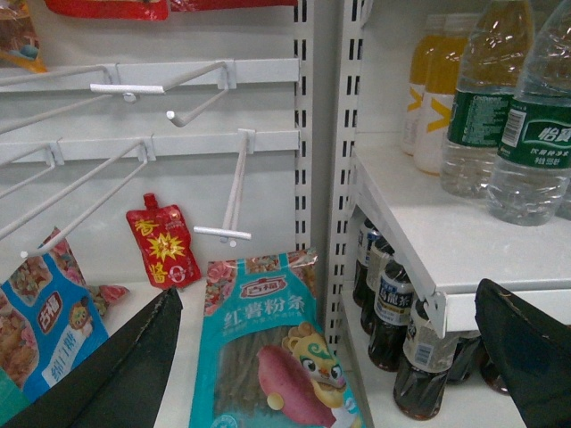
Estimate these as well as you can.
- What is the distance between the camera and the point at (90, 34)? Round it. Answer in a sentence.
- Looking through the camera, the point at (90, 34) is about 0.45 meters away.
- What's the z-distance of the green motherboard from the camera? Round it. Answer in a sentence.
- I can't see the green motherboard here.
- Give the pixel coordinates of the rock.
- The camera can't see the rock from here.
